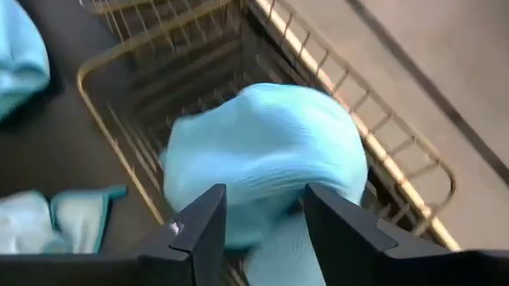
If this photo were rotated 90 degrees counterclockwise, would the turquoise towel located at x=13, y=67 end up nearer the top or bottom?
A. top
B. bottom
B.
To slide the cloth located at x=25, y=227 toward the centre of the photo, which side of it should I push, right or left?
A. right
B. left
B.
Which side should I shove the turquoise towel located at x=13, y=67 from, left or right, so it slides out of the frame across the closer side edge?
A. left
B. right
B.
